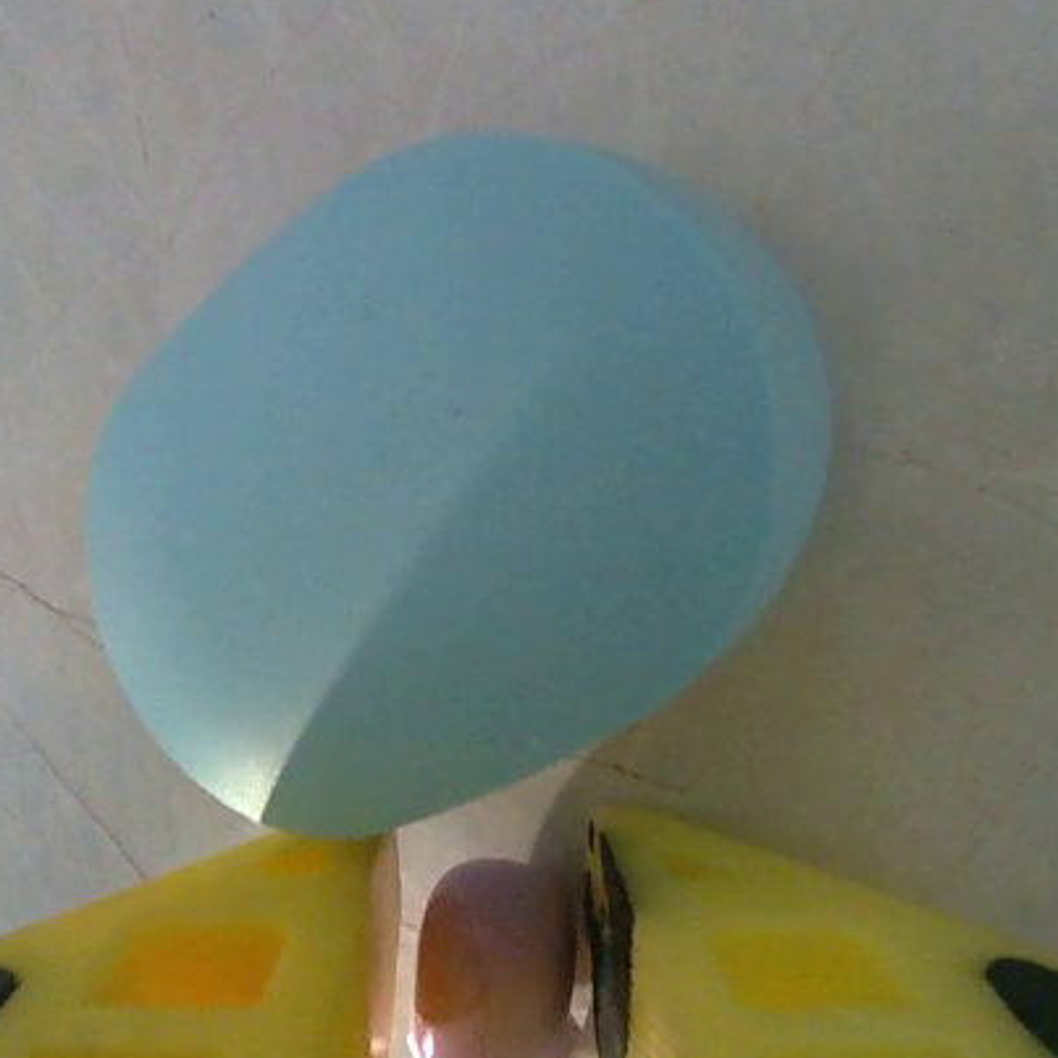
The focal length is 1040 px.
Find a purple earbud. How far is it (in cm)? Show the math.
Position in the image: (497, 983)
Edges: (416, 977), (573, 977)
Span in pixels = 573 - 416 = 157 px
Real span ≈ 1.4 cm
Depth = focal length · real span / span in pixels = 1040 · 1.4 / 157 = 9.3 cm
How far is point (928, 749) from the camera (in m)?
0.077
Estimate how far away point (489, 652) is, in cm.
6.6
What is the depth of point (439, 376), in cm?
6.4
